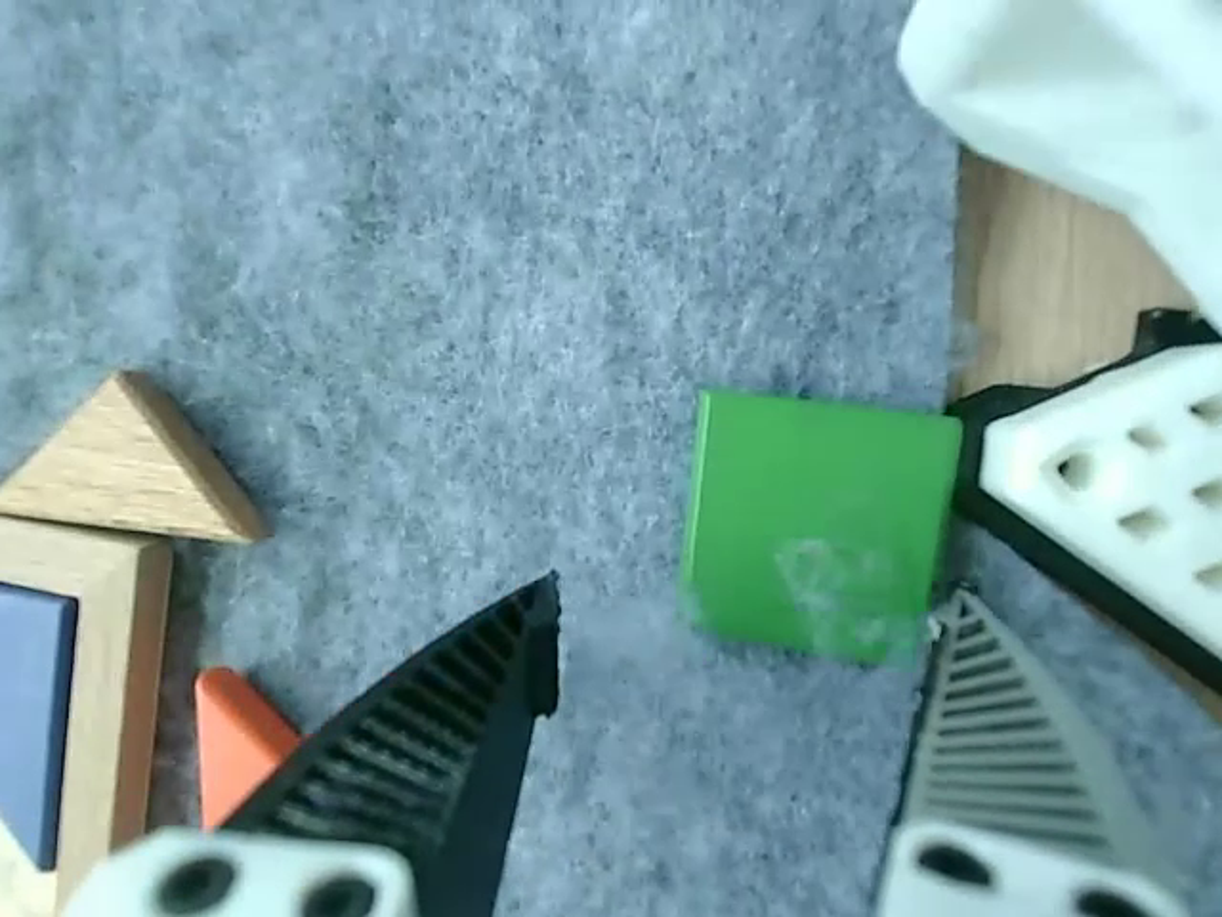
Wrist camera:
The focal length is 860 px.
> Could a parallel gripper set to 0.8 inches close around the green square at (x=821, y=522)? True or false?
false
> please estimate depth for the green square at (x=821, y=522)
about 0.117 meters
